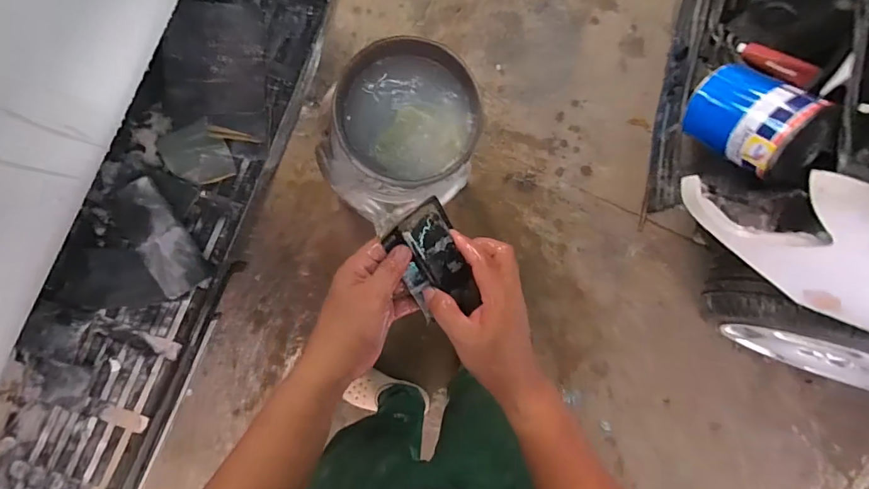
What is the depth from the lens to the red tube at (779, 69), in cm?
92.8
